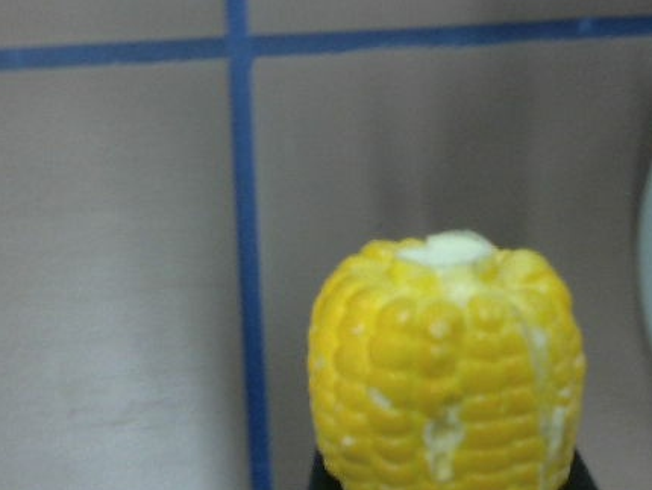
Estimate the camera's range to the spot at pixel [126, 402]. 32.4 centimetres.
Depth estimate for the spot at pixel [369, 190], please. 32.1 centimetres.
The spot at pixel [372, 225] — depth? 32.2 centimetres.
Order the spot at pixel [382, 348] and the spot at pixel [595, 413] by distance to the camera: which is closest? The spot at pixel [382, 348].
depth from camera for the spot at pixel [85, 131] 31.1 centimetres.
How far does the spot at pixel [172, 343] lie from the point of view of this shot? 32.3 centimetres.
How far do you reckon the spot at pixel [85, 131] is from the spot at pixel [172, 343]? 9.9 centimetres.
